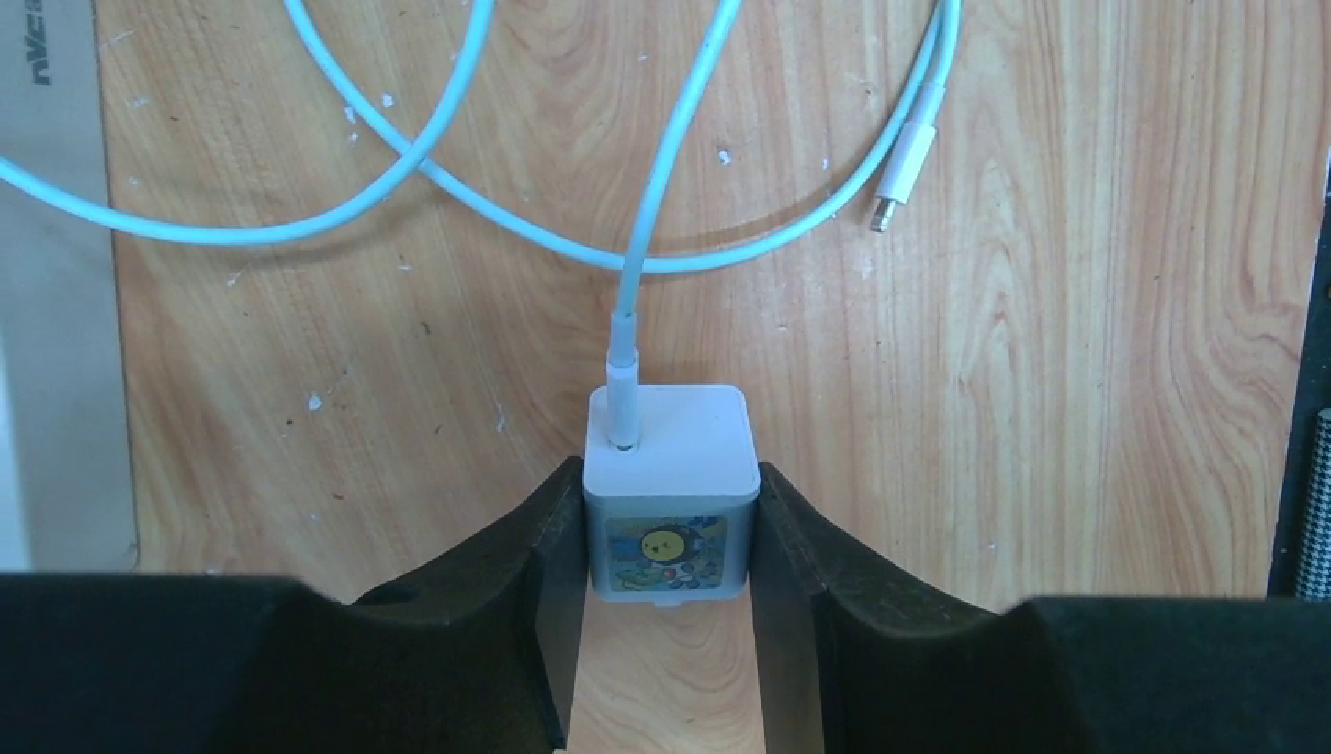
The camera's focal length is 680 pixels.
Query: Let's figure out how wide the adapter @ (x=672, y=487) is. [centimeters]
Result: 3.0 cm.
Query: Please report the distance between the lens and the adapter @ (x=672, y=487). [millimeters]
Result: 119 mm.
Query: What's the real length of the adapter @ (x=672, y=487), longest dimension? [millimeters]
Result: 44 mm.
